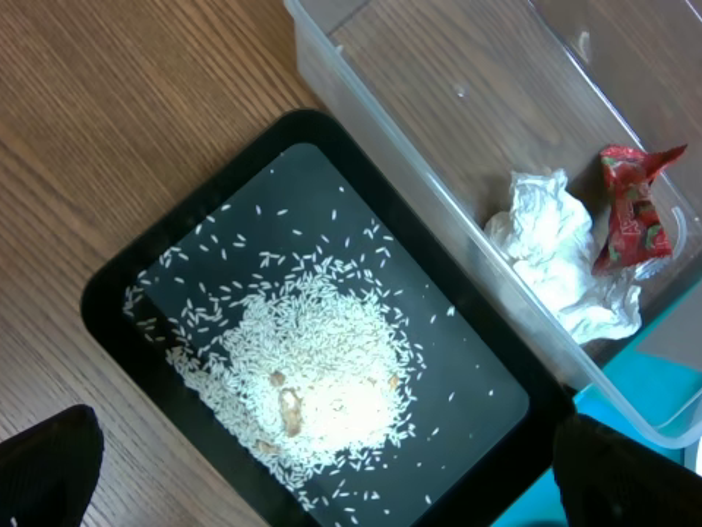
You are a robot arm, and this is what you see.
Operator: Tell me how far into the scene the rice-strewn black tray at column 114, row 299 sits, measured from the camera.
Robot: 29.5 cm
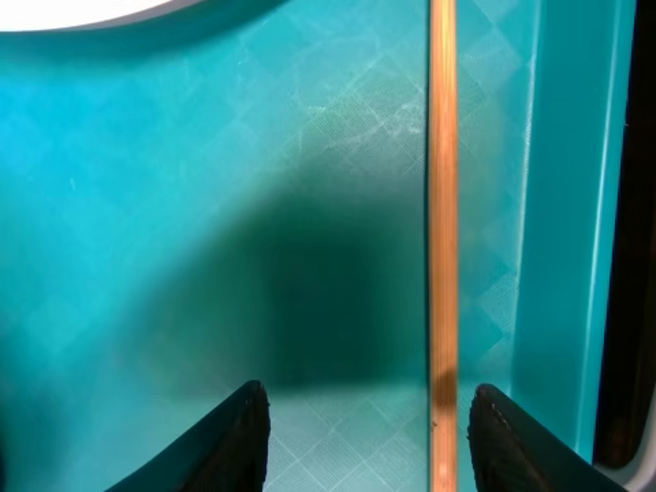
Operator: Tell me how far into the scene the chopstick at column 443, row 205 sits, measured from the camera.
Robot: 11.1 cm
